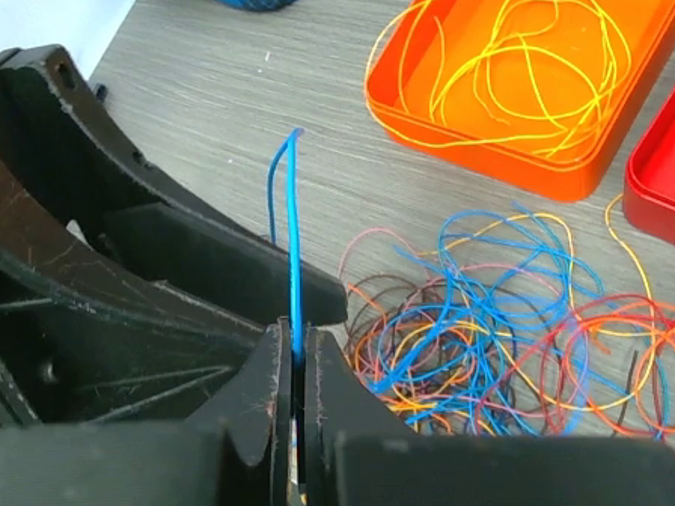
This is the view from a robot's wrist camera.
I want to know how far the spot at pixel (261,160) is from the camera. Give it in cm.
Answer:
56.0 cm
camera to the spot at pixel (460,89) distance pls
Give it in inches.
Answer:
19.6 in
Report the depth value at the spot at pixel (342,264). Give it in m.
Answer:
0.489 m
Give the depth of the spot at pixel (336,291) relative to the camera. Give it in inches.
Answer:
7.7 in
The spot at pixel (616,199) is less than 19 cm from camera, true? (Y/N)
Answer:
N
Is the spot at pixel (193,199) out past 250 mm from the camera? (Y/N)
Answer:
N
